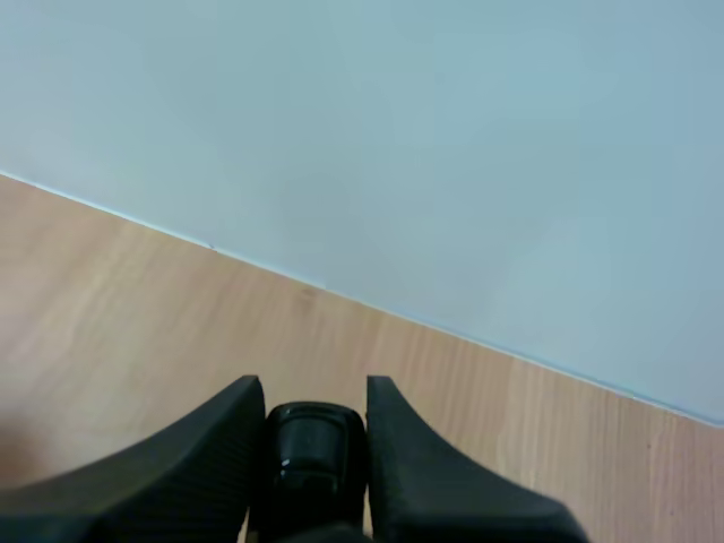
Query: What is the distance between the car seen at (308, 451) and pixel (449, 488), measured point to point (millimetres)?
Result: 45 mm
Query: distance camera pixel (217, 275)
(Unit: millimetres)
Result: 274 mm
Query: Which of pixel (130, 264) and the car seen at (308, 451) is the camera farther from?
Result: pixel (130, 264)
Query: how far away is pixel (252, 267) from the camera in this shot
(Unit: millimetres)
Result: 279 mm
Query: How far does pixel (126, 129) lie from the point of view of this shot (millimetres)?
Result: 208 mm
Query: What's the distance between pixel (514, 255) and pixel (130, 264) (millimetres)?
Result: 227 mm
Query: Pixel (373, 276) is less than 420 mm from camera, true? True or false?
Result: true
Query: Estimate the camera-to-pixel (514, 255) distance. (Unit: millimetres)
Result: 189 mm
